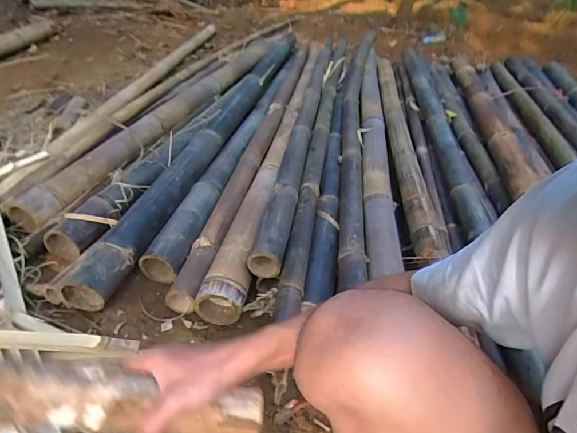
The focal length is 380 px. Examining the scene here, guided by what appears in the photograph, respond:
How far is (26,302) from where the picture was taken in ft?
2.490

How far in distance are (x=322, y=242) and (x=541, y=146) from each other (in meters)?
0.971

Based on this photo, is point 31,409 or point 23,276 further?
point 23,276

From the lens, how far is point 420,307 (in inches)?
10.97

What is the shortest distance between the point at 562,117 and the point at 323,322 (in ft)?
5.727

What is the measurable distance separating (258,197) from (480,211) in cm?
63.6

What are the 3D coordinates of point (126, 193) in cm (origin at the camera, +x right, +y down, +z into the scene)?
(-41.4, -5.8, 95.9)

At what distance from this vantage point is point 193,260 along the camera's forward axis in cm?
86.4

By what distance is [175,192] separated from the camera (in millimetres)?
1022

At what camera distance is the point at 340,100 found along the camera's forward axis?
1.681 metres

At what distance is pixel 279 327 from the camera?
0.415m

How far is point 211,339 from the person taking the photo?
0.807m

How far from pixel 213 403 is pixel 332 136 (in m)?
1.160

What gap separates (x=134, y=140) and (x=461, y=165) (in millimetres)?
1077

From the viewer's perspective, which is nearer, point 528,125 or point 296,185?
point 296,185

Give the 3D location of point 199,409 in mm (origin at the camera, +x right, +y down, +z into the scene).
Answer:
(-91, 198, 384)

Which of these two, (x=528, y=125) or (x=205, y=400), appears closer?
(x=205, y=400)

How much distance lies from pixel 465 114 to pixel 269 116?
0.885 meters

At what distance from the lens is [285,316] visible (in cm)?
71.4

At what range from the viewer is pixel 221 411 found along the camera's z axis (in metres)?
0.394

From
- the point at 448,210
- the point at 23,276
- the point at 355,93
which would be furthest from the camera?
the point at 355,93

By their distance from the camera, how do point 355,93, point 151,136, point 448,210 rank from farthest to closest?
point 355,93 → point 151,136 → point 448,210

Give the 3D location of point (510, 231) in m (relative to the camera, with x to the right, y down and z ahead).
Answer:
(0.177, 0.012, 0.300)
